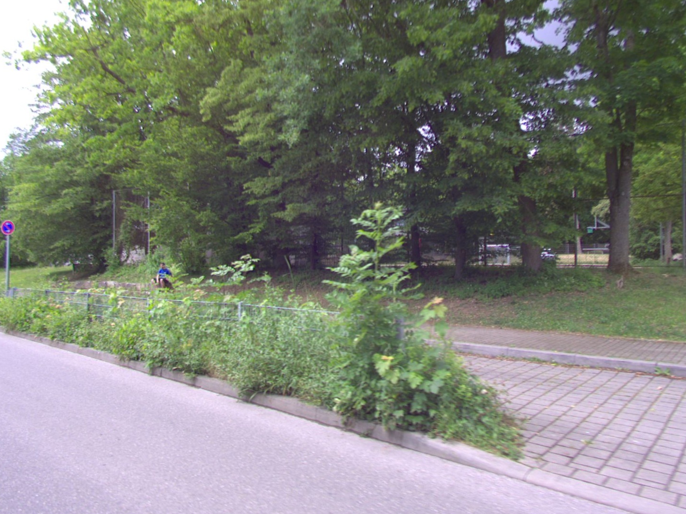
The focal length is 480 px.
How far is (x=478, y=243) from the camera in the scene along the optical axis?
13.9m

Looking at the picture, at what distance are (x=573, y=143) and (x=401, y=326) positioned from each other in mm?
5641

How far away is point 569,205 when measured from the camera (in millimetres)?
12698

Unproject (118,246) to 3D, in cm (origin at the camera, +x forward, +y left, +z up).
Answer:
(2593, 1228, 56)

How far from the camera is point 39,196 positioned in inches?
1005

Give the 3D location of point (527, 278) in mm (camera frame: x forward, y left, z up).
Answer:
(12879, -4989, -571)

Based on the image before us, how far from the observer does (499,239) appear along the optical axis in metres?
12.2

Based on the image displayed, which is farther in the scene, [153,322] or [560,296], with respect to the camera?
[560,296]

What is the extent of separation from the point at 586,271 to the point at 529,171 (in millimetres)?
3029

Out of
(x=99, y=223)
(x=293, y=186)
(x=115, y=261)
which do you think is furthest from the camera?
(x=99, y=223)

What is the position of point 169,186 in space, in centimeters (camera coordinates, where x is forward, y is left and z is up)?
(1689, 618, 244)

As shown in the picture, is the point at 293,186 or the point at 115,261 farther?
the point at 115,261

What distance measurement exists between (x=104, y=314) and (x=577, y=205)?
1151cm

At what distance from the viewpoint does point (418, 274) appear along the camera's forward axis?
15.5 metres

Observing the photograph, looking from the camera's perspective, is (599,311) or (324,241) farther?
(324,241)

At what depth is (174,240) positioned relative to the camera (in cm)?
1991

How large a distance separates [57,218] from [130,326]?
2194 centimetres

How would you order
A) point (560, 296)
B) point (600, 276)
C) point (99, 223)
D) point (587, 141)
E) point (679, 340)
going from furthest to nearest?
point (99, 223)
point (600, 276)
point (560, 296)
point (587, 141)
point (679, 340)

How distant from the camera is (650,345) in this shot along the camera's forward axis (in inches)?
298

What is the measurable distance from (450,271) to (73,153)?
23.1 metres

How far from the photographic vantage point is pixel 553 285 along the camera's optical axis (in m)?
12.2

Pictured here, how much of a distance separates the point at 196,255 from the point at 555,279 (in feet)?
47.4

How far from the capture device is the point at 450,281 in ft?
46.7
